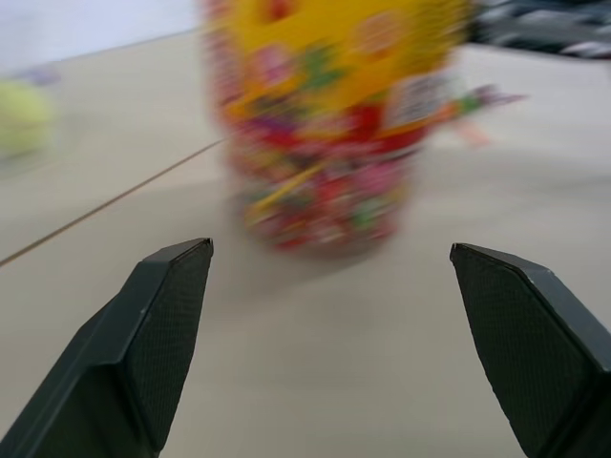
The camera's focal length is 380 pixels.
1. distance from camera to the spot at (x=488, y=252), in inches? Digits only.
3.6
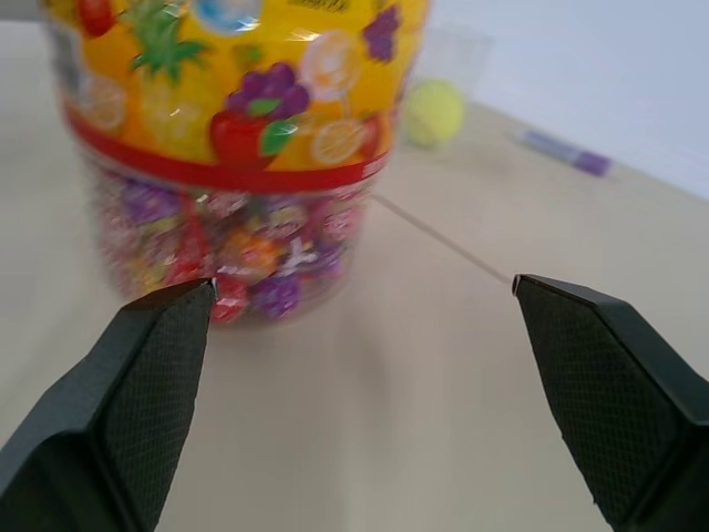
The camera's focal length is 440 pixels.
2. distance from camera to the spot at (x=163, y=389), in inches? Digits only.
2.8
